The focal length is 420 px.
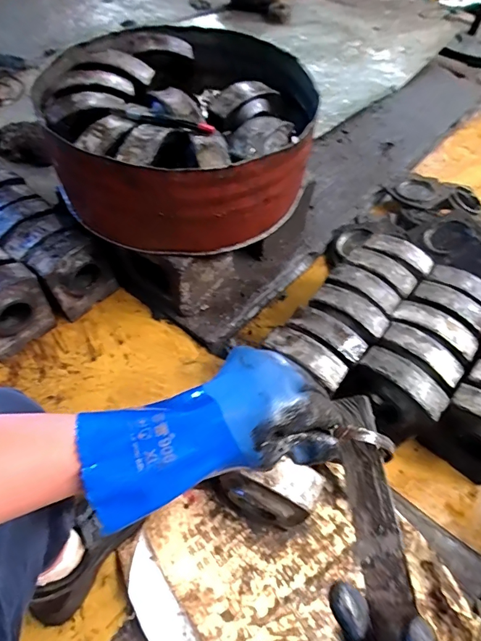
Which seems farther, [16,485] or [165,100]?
[165,100]

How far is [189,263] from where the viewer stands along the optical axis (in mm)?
836

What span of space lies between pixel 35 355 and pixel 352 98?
129.1cm

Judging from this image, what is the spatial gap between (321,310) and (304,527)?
1.310 ft

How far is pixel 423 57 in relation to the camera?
1511 millimetres

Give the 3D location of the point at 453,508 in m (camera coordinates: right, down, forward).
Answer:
(0.397, 0.350, 0.779)

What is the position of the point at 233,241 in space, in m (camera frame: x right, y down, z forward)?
(-0.015, -0.156, 0.826)

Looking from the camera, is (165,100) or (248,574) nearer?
(248,574)

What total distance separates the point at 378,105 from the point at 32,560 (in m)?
1.55

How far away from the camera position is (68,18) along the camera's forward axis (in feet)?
5.78

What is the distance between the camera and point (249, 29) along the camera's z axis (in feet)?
5.41

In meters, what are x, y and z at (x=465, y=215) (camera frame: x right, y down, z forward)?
(0.539, -0.252, 1.006)

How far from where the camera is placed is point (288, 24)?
170.7cm

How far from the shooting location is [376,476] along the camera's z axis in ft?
1.17

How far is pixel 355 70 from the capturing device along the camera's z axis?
60.57 inches

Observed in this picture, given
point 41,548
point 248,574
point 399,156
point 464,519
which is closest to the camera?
point 41,548

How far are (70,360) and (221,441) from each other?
70.7 cm

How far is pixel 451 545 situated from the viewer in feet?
2.42

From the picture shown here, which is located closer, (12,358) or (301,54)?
(12,358)

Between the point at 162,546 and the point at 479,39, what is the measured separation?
6.900ft

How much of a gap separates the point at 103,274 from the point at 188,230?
304mm

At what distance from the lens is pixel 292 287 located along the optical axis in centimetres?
104.1

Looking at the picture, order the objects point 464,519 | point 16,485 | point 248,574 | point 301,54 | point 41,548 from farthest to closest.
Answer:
point 301,54 > point 464,519 > point 248,574 > point 41,548 > point 16,485
